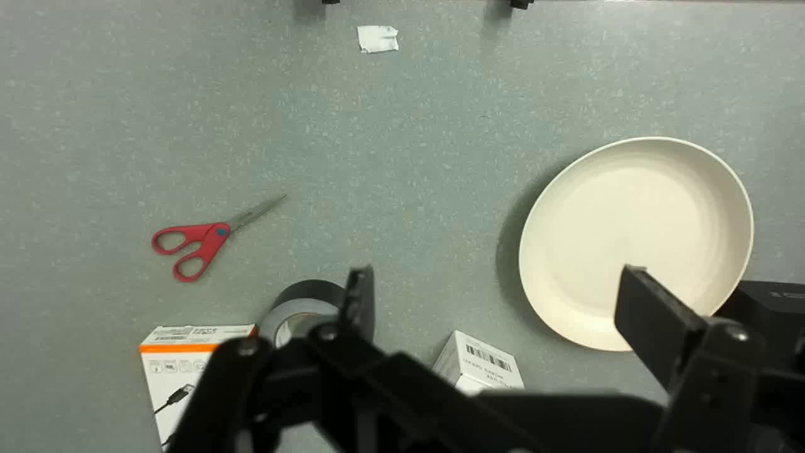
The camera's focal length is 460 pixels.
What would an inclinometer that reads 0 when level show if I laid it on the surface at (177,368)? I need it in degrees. approx. 1°
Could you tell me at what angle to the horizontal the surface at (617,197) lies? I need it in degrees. approx. 3°
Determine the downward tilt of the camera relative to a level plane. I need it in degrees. approx. 71°
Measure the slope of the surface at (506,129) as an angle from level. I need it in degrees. approx. 0°
